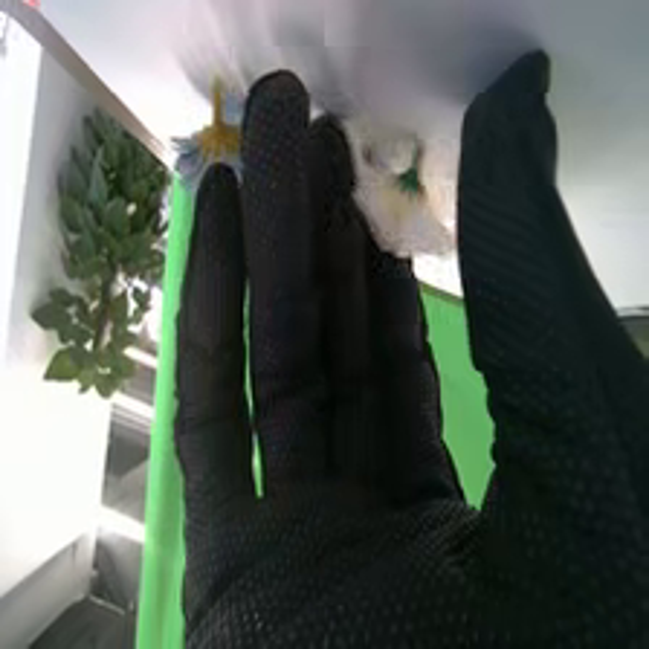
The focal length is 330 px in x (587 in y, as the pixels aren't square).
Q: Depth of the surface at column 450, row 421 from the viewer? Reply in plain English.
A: Approximately 1.029 meters.
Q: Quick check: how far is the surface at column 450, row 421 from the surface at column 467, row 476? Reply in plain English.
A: 0.118 meters
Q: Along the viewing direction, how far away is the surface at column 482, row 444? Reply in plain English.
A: That's 1.040 meters.
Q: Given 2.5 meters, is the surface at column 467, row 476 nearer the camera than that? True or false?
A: True.
